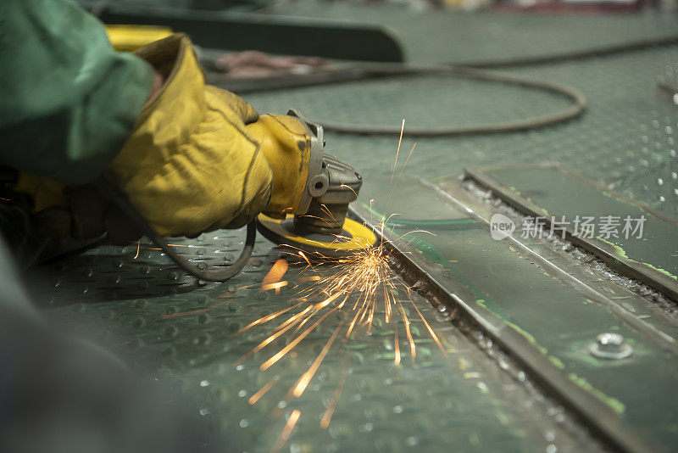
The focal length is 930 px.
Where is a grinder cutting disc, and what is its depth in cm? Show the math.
Location: (317, 240)
Edges: (258, 230), (375, 243)
Size in pixels = √((375 - 258)² + (243 - 230)²) = 118 px
Physical size ≈ 12.0 cm
Depth = focal length × physical size / size in pixels = 930 × 12.0 / 118 = 94.6 cm
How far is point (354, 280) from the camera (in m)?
0.918
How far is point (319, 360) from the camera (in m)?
0.792
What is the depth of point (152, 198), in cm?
79.1
